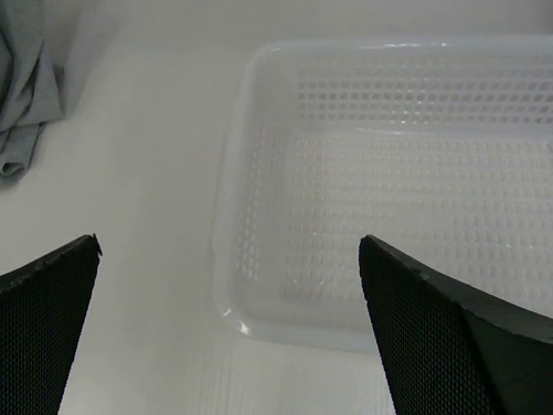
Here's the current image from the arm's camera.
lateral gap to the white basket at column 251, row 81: Right 0.7 inches
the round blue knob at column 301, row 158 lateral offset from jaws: Not in the image
